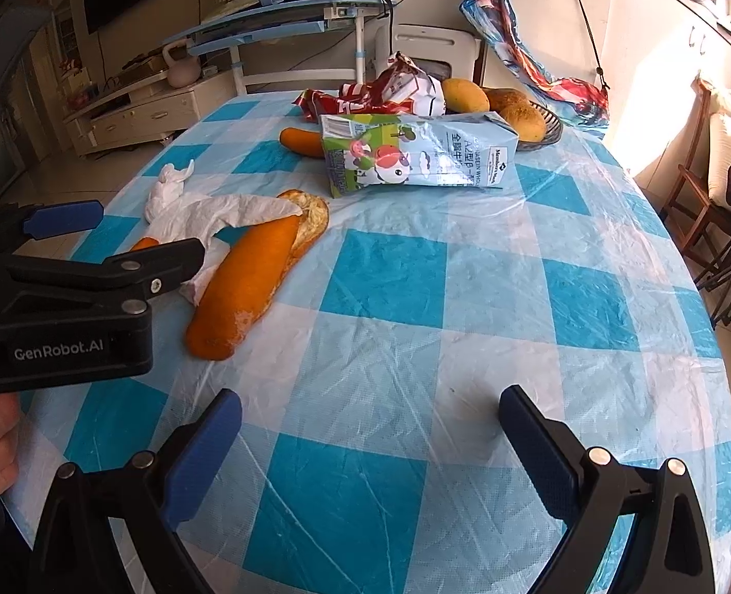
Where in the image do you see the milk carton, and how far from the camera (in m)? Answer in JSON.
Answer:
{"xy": [417, 155], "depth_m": 0.172}

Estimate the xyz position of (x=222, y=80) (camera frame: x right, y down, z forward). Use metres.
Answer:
(-0.672, -1.015, 1.114)

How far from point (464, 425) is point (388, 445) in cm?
2.9

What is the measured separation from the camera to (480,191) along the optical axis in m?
0.196

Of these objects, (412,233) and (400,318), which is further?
(412,233)

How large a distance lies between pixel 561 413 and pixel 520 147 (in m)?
0.222

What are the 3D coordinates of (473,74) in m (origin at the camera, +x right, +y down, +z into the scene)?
(0.370, -0.778, 0.860)

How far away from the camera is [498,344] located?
12.6cm

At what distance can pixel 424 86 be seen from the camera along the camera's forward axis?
0.677 feet

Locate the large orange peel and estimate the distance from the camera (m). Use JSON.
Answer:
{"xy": [247, 289], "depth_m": 0.127}

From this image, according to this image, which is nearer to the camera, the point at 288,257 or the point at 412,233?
the point at 288,257

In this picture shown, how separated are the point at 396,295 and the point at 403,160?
8.3cm

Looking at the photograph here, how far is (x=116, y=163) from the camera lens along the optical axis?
51.24 inches

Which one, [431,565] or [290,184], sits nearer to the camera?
[431,565]

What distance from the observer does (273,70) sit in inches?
47.63

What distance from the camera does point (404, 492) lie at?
0.092 m

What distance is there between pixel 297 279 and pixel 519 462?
0.126 meters

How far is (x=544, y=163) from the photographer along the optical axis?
8.87 inches

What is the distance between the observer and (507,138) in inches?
6.55

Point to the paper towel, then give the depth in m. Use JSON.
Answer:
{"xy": [221, 211], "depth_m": 0.157}

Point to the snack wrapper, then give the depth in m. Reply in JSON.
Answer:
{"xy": [371, 96], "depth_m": 0.243}
